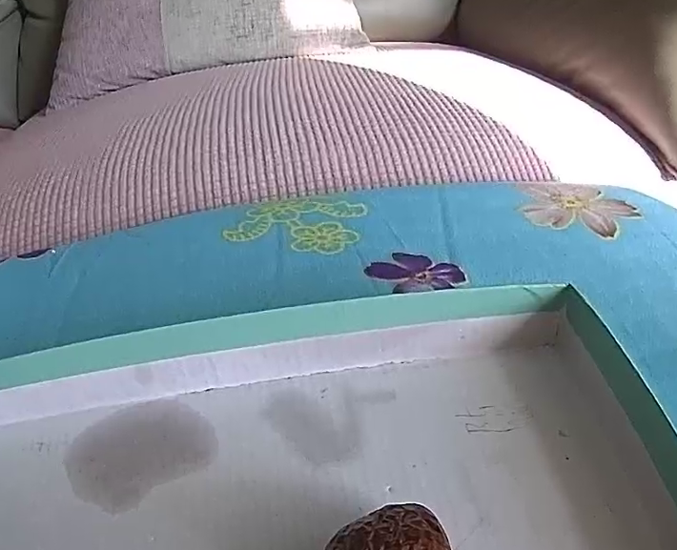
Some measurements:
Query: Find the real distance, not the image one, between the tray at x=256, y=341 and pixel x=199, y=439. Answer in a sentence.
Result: The distance from the tray at x=256, y=341 to pixel x=199, y=439 is 4.3 cm.
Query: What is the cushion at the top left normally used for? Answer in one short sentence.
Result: It is used to lean or rest on comfortably.
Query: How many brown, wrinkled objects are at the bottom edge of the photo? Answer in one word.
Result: One
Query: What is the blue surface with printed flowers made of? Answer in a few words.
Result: Fabric or cloth
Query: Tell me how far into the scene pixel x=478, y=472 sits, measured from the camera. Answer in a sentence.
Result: From where the picture was taken, pixel x=478, y=472 is about 18.5 cm away.
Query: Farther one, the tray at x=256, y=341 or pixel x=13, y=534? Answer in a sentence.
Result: Of the tray at x=256, y=341 and pixel x=13, y=534, the more distant from the viewpoint is the tray at x=256, y=341.
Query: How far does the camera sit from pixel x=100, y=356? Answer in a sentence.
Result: Pixel x=100, y=356 appears at a camera distance of 21.5 cm.
